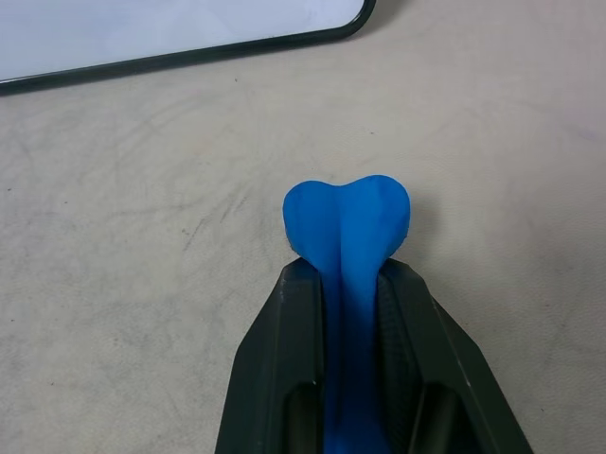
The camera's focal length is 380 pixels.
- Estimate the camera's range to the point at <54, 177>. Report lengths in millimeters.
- 130 mm
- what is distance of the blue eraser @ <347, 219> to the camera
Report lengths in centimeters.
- 9 cm
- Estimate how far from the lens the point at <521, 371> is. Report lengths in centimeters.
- 10 cm
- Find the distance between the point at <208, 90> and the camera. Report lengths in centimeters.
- 14 cm
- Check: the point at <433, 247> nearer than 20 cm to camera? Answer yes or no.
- yes
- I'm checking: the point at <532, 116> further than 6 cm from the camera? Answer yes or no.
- yes
